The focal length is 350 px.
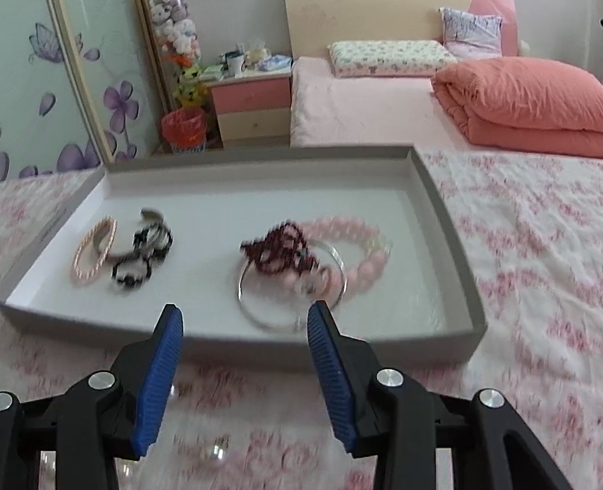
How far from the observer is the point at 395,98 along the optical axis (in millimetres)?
1320

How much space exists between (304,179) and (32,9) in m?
1.416

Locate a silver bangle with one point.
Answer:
(281,318)

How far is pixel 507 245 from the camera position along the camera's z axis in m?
0.250

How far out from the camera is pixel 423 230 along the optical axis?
267 millimetres

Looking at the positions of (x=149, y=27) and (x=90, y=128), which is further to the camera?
(x=149, y=27)

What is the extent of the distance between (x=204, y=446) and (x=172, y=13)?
6.860 feet

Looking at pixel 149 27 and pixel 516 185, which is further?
pixel 149 27

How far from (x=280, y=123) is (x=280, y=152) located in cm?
166.1

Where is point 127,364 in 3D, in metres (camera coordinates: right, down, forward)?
(-0.043, 0.031, 0.079)

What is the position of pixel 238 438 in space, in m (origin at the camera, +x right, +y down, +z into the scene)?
(-0.029, 0.099, 0.160)

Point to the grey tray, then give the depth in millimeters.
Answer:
[447,229], 231 millimeters

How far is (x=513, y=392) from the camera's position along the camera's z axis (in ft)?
0.533

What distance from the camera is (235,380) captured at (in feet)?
0.608

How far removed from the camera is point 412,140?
1.058 metres

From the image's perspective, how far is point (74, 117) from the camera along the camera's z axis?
1.226m

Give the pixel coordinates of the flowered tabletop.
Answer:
(591, 309)

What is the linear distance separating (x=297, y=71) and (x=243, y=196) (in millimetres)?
1614

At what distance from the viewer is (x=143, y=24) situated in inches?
66.79

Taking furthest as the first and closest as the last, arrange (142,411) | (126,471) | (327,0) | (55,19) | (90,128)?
(327,0), (90,128), (55,19), (126,471), (142,411)
